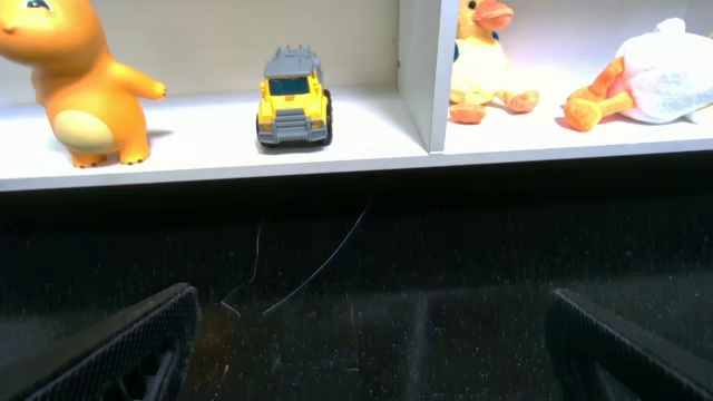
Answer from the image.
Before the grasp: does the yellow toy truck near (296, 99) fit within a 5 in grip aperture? yes
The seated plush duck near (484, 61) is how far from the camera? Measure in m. 0.354 m
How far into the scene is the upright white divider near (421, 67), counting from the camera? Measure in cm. 30.9 cm
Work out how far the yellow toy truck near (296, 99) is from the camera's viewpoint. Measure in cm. 28.7 cm
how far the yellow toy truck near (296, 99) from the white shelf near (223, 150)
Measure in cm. 8.5 cm
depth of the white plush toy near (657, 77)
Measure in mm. 295 mm
